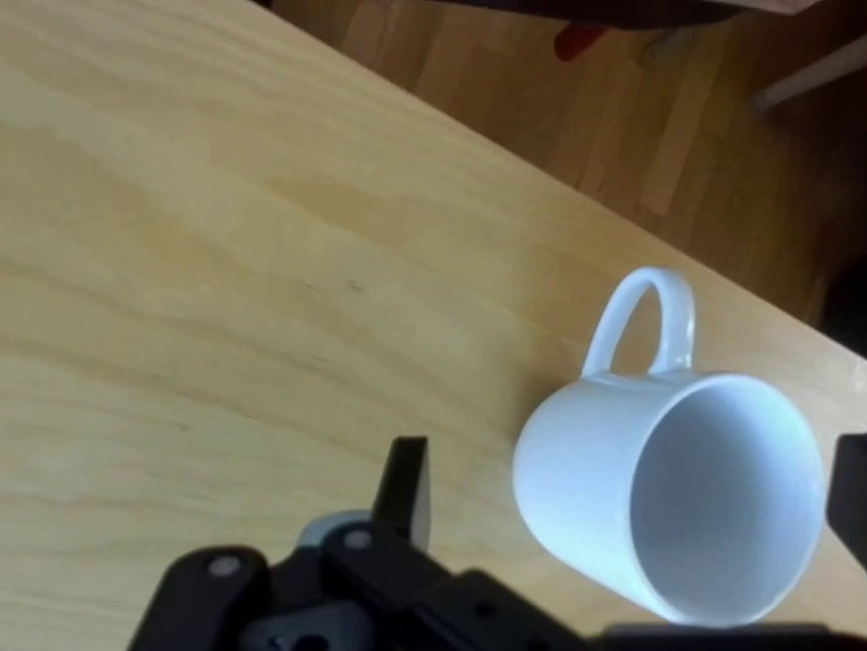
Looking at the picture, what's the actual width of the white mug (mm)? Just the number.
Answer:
105
